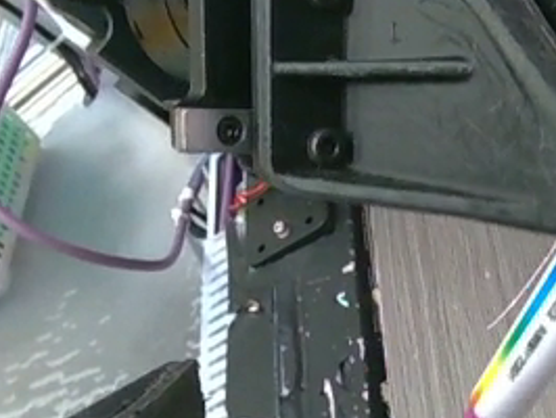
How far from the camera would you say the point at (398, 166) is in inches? Approximately 6.0 inches.
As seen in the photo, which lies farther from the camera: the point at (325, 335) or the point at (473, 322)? The point at (325, 335) is more distant.
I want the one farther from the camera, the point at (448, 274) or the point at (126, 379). That's the point at (126, 379).
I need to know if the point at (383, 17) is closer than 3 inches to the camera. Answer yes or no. no
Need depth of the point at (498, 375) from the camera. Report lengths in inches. Maybe 5.4 inches.
